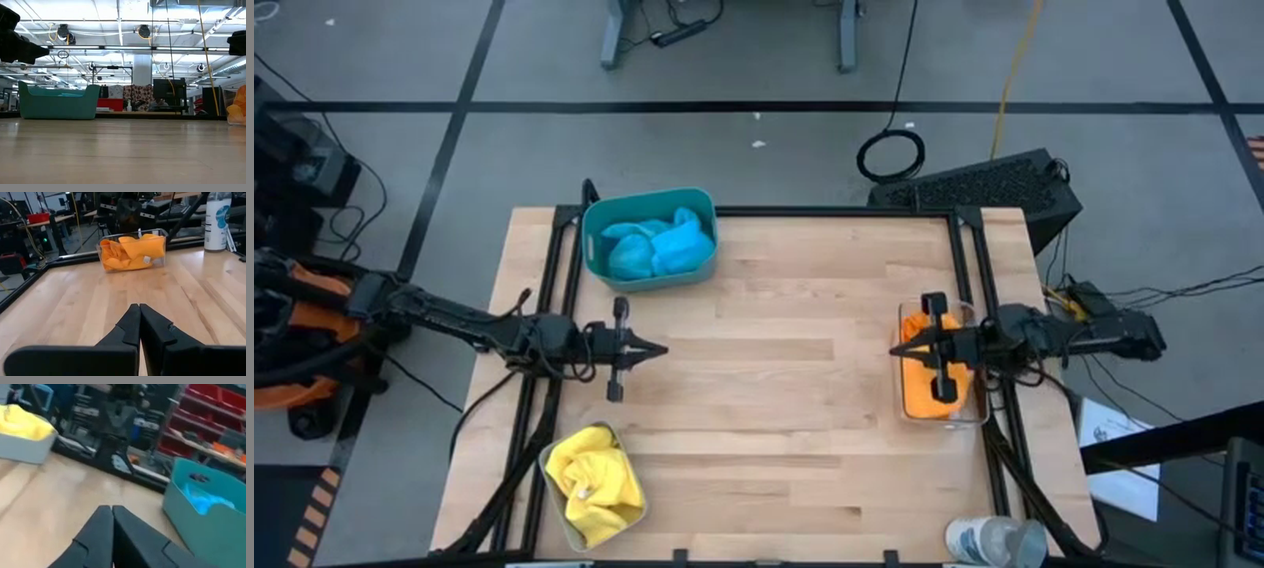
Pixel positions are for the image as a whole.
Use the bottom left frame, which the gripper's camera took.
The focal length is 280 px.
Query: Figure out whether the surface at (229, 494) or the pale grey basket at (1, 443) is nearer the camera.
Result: Should be the pale grey basket at (1, 443).
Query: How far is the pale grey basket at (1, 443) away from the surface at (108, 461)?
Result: 11.5 inches or so.
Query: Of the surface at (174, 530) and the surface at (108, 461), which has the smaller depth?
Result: The surface at (174, 530) is the nearer one.
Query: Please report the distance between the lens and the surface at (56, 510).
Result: It's about 18.4 inches away.
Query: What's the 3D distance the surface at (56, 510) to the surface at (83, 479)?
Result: Just about 7.4 inches.
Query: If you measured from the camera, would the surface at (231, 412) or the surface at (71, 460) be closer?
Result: The surface at (71, 460), by the look of it.
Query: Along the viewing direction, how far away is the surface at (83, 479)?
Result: It's about 25.5 inches away.
